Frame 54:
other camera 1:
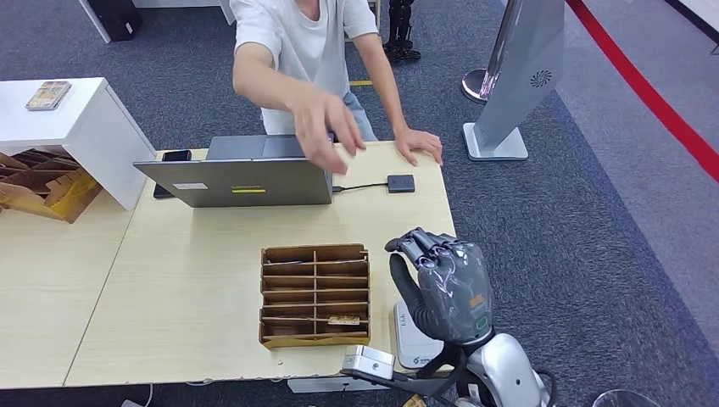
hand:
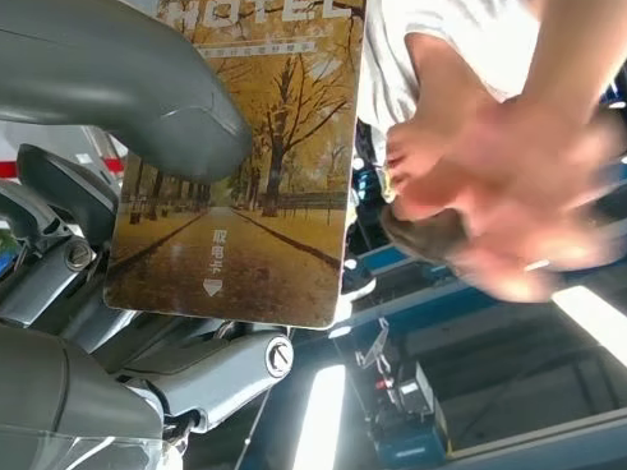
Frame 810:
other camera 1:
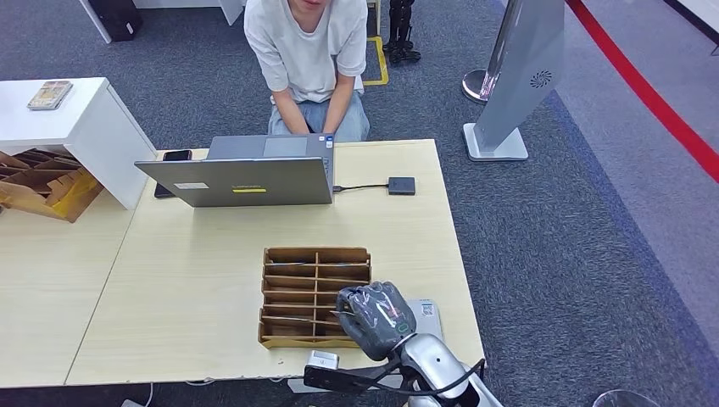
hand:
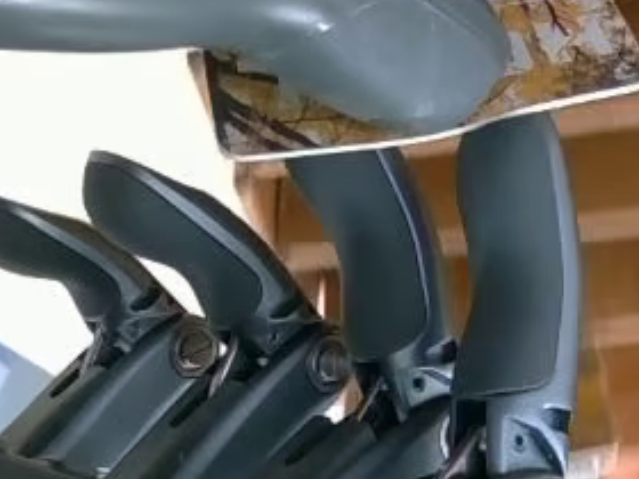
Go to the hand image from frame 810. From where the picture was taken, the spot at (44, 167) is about 0.4 m away.
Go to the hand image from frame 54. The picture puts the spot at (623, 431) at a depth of 2.1 m.
